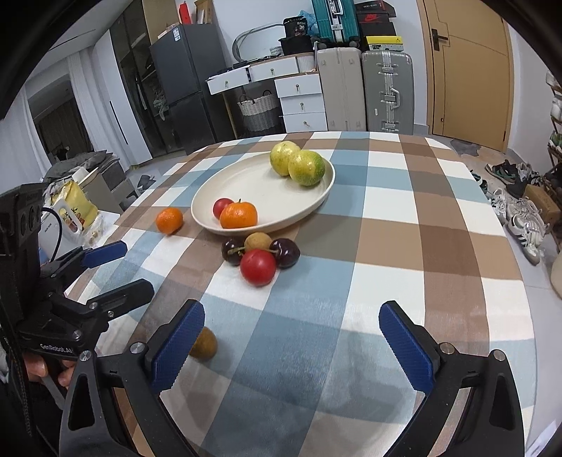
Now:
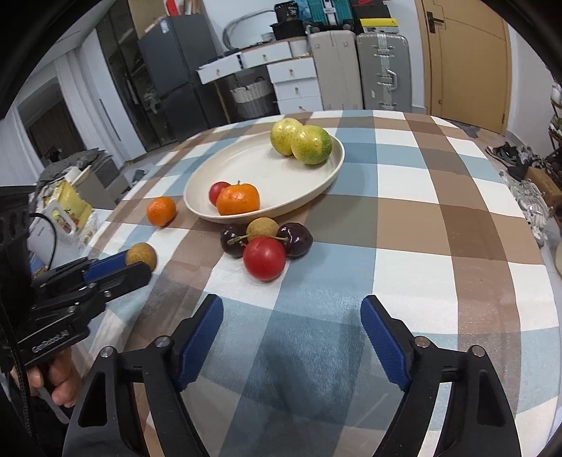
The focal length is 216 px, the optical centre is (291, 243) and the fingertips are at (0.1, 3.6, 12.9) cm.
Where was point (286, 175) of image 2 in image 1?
[282, 195]
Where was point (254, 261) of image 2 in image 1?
[249, 269]
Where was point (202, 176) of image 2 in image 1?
[207, 192]
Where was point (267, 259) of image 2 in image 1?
[260, 268]
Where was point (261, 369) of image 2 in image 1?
[248, 361]
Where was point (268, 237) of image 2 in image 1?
[262, 249]
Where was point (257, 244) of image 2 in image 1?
[252, 255]
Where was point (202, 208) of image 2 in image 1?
[206, 221]
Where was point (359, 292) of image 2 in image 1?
[336, 299]
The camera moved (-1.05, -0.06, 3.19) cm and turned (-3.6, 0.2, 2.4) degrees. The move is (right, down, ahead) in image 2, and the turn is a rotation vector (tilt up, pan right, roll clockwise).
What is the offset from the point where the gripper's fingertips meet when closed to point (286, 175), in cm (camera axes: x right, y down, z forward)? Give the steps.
Match in image 1: (282, 195)
Lens distortion: small
With the camera's turn undone = (282, 195) rotated by (3.6, -0.2, -2.4) degrees = (279, 181)
Shift in x = 279 - 286 = -7 px, too small to triangulate
Estimated depth ≈ 27.3 cm
Right of the camera ≈ -0.6 cm
Down from the camera ≈ -8.8 cm
Offset = (right, down, depth) - fingertips = (-0.6, -8.8, 27.3) - (0.1, 3.6, 12.9) = (-0.7, -12.4, 14.4) cm
Between the fingers? no
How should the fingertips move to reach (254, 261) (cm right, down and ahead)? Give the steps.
Match in image 1: (249, 269)
Lens distortion: small
With the camera's turn undone = (249, 269) rotated by (3.6, -0.2, -2.4) degrees = (249, 257)
Shift in x = 249 - 254 = -5 px, too small to triangulate
Estimated depth ≈ 16.3 cm
Right of the camera = (x - centre x) * depth / focal length = (254 - 291) * 16.3 / 216 = -2.8 cm
Down from the camera = (y - centre y) * depth / focal length = (261 - 243) * 16.3 / 216 = 1.4 cm
Offset = (right, down, depth) - fingertips = (-2.8, 1.4, 16.3) - (0.1, 3.6, 12.9) = (-2.9, -2.2, 3.4) cm
Between the fingers? no
